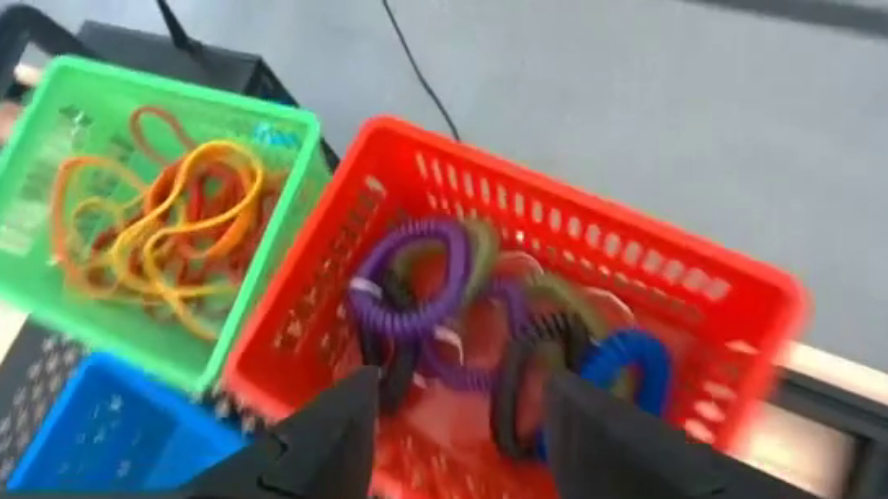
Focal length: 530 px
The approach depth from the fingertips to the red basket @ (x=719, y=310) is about 0.072 meters.
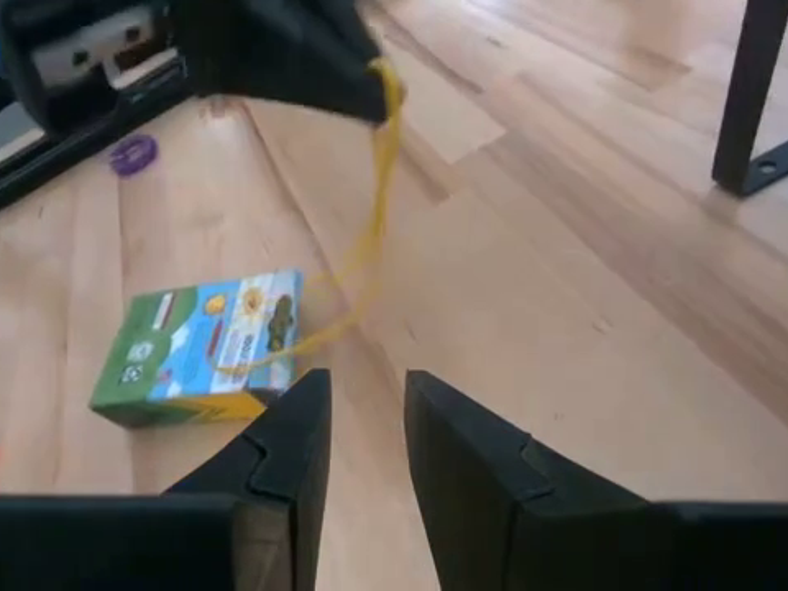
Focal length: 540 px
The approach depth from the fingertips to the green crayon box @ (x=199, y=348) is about 0.149 meters.
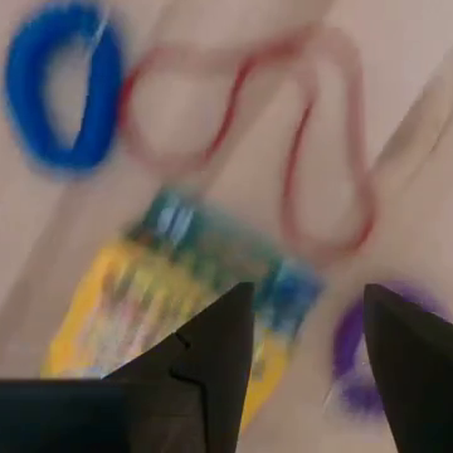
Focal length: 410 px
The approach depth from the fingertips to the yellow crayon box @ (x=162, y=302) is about 0.017 meters.
